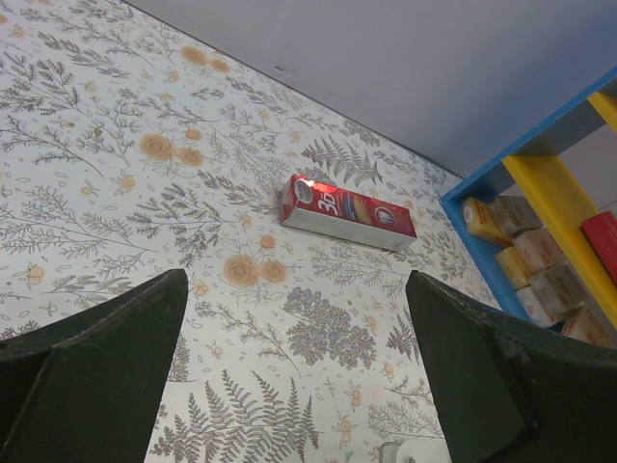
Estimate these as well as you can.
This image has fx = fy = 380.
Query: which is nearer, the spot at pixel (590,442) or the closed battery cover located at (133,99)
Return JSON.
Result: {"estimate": null}
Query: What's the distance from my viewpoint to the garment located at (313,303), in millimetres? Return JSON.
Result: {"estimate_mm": null}
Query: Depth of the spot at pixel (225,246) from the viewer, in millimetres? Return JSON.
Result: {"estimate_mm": 430}
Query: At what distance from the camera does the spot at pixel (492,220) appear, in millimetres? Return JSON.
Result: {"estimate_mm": 672}
